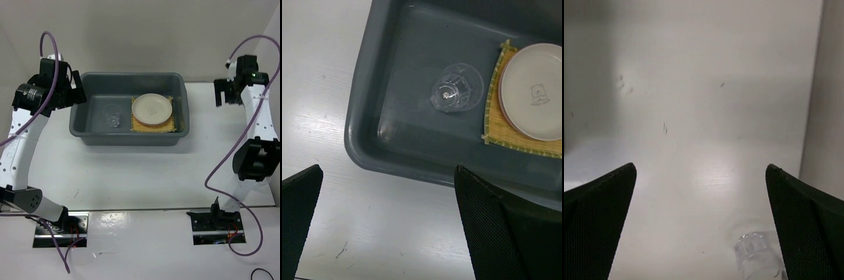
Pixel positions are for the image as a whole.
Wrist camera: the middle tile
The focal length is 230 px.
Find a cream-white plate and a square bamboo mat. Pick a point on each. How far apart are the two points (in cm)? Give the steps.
Cream-white plate: at (542, 90), depth ≈ 47.8 cm
Square bamboo mat: at (526, 143), depth ≈ 48.8 cm
Gap in the image plane ≈ 11.4 cm
Depth gap = 48.8 - 47.8 = 1.0 cm
Straight-line distance = √(gap in the image plane² + depth gap²) = √(11.4² + 1.0²) = 11.4 cm
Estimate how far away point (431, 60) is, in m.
0.480
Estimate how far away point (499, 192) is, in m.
0.096
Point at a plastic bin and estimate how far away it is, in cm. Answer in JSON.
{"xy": [361, 111], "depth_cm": 33.0}
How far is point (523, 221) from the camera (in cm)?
6.6
